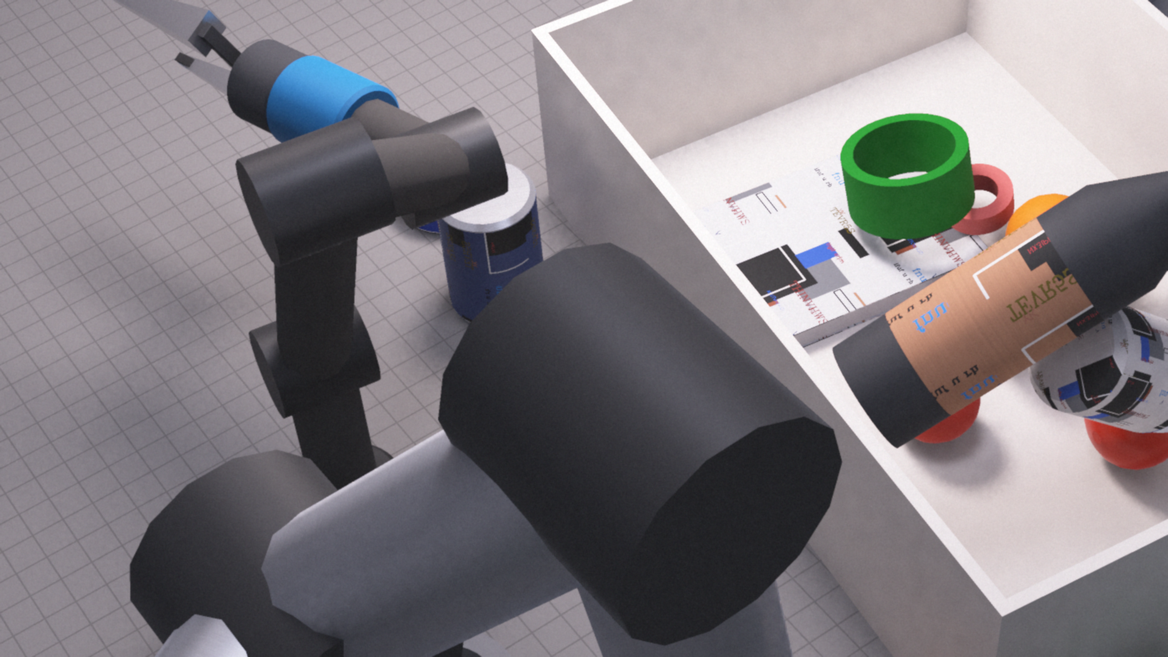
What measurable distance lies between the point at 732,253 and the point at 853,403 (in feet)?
0.53

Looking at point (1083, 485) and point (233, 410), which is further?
point (233, 410)

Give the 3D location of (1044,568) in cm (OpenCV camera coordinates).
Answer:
(30.8, 16.0, 141.1)

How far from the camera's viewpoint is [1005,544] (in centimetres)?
142.6

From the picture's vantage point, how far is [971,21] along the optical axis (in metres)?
1.77

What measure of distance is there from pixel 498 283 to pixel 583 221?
0.359 ft

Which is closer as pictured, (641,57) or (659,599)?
(659,599)

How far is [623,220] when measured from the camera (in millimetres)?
1536

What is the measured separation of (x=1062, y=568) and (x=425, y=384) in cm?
47.6

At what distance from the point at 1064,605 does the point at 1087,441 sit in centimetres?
28.5

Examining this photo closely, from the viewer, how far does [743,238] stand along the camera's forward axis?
161.0 centimetres

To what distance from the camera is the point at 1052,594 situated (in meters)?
1.20

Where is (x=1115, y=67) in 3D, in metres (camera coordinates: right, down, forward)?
(0.402, -0.197, 1.595)

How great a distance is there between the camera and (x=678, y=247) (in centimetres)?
144.8

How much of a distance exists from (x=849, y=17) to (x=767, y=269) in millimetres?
249

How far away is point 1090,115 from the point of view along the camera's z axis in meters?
1.65

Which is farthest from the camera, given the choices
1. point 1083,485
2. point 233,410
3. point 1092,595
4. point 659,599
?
point 233,410

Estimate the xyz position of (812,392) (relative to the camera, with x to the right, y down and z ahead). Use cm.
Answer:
(14.3, 4.0, 132.4)

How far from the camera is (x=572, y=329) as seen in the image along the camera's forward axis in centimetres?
79.7

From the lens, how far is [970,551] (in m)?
1.42

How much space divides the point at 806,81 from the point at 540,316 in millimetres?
965

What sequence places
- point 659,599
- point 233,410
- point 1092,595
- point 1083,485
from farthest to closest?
point 233,410, point 1083,485, point 1092,595, point 659,599

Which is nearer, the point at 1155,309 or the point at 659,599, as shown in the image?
the point at 659,599
